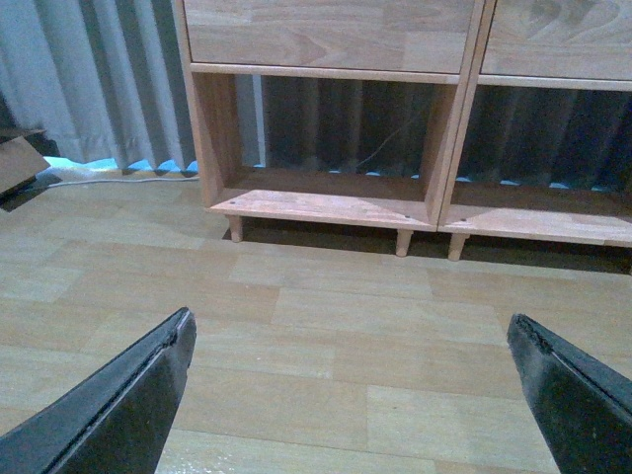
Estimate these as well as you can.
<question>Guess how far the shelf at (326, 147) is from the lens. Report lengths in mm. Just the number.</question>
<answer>1237</answer>
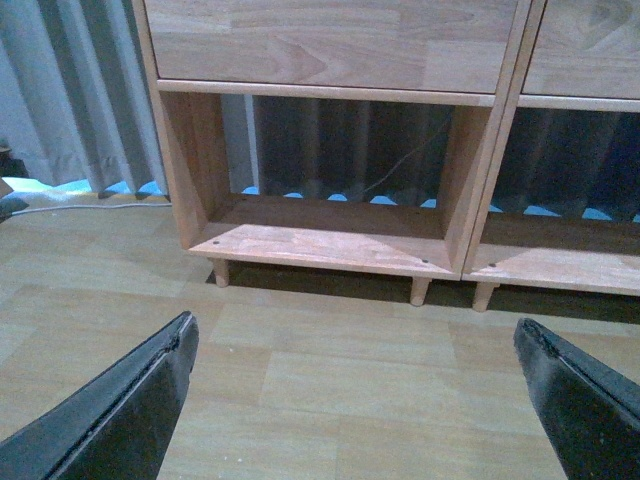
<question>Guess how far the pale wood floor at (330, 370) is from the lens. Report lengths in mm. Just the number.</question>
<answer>767</answer>
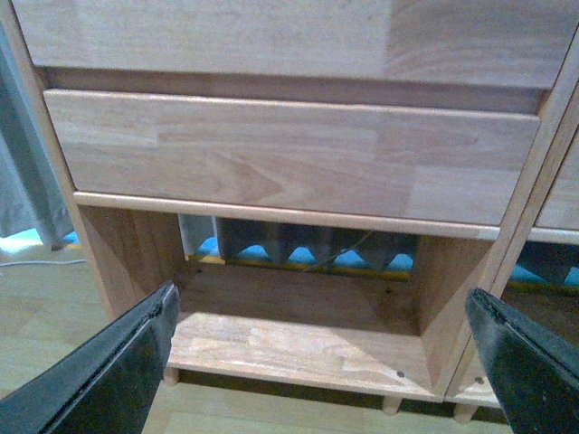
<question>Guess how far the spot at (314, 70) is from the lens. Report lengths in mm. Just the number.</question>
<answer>359</answer>
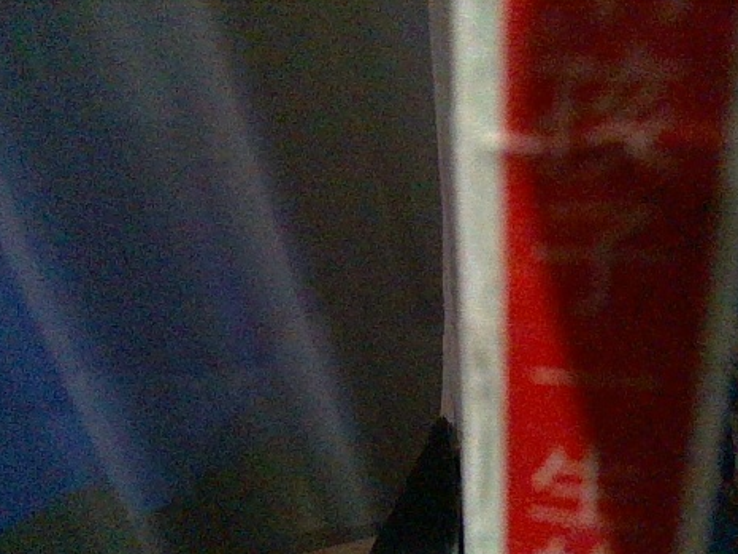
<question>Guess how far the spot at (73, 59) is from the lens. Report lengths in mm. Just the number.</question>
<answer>346</answer>
